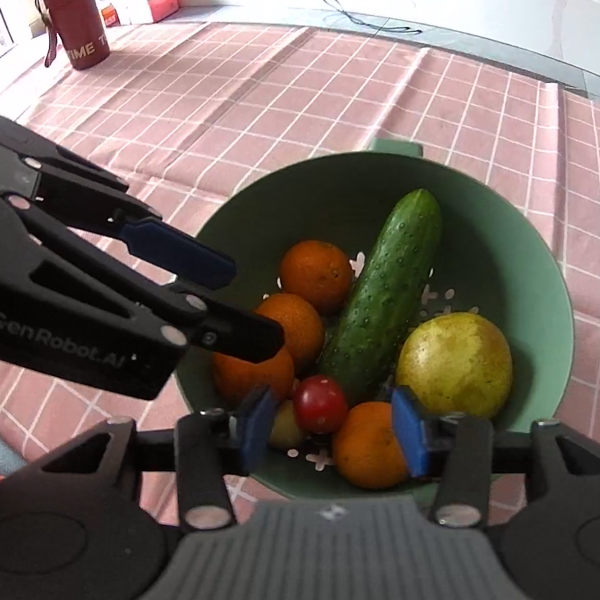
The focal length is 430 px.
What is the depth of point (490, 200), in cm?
22.5
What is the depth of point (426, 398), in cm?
19.2
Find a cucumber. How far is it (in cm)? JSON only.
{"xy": [358, 357], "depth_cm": 21.7}
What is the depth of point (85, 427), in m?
0.235
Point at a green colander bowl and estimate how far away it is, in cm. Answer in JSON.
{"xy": [494, 265], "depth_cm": 23.7}
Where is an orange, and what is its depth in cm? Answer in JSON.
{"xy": [367, 452], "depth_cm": 18.4}
